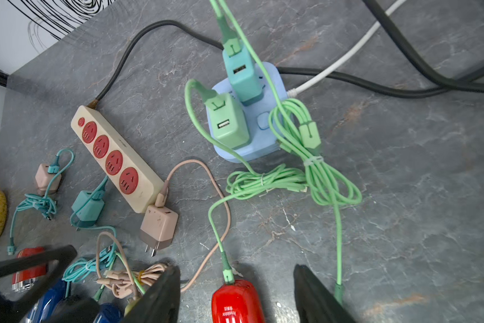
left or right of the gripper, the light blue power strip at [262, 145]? Right
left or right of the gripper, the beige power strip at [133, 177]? Left
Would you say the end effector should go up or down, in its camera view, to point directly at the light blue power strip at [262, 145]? Up
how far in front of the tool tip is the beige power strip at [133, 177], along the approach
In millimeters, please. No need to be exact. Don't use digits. One hundred seventy-three millimetres
